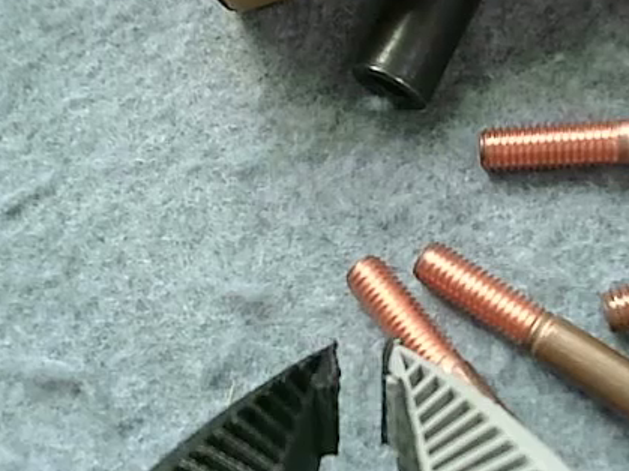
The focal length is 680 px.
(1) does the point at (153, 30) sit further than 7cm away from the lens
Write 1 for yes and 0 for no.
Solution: 1
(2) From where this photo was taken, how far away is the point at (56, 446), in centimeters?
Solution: Approximately 16.4cm.
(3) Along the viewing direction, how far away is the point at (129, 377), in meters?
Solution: Approximately 0.161m.
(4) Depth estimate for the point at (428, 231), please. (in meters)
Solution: Approximately 0.146m.
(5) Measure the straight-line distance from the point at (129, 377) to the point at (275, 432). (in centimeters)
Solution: Approximately 6.6cm.
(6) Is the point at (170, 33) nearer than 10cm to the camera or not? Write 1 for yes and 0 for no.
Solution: 0
